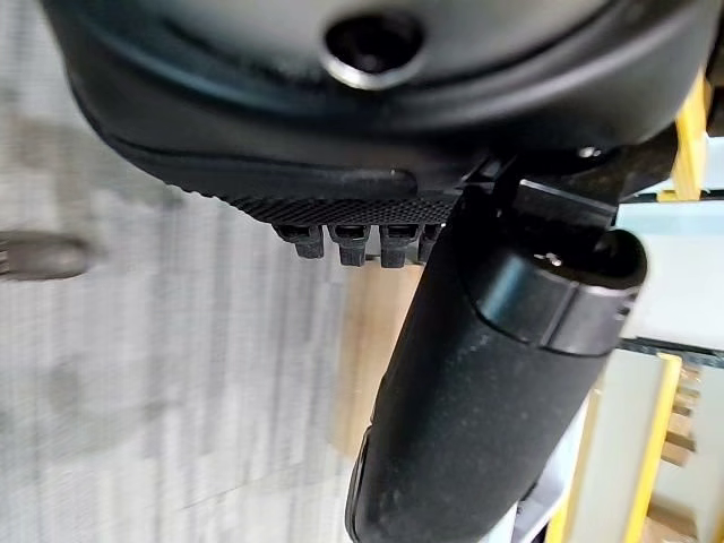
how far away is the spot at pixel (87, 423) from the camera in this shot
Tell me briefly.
About 54.4 cm.
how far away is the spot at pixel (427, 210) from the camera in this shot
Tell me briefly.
About 9.5 cm.
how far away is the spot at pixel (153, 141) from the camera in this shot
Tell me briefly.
About 5.3 cm.
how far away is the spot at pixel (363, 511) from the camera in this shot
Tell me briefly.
About 9.3 cm.
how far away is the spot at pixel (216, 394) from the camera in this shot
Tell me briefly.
About 69.5 cm.
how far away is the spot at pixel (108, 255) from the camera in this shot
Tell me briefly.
About 52.2 cm.
